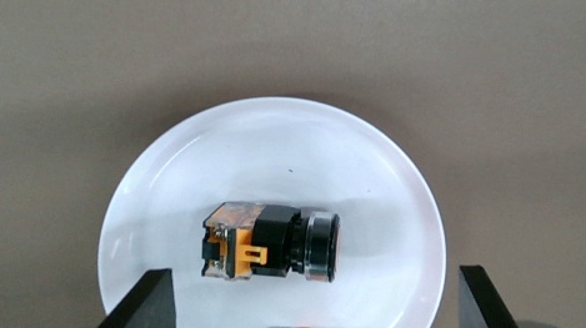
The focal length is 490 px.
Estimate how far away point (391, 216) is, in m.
0.275
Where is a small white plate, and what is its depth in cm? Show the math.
Pixel: (274, 151)
Endpoints: (99, 247), (444, 247)
Apparent span = 444 − 99 = 345 px
Real span ≈ 18.5 cm
Depth = focal length × real span / apparent span = 490 × 18.5 / 345 = 26.3 cm
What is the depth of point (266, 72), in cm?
26.6
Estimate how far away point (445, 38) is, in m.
0.270
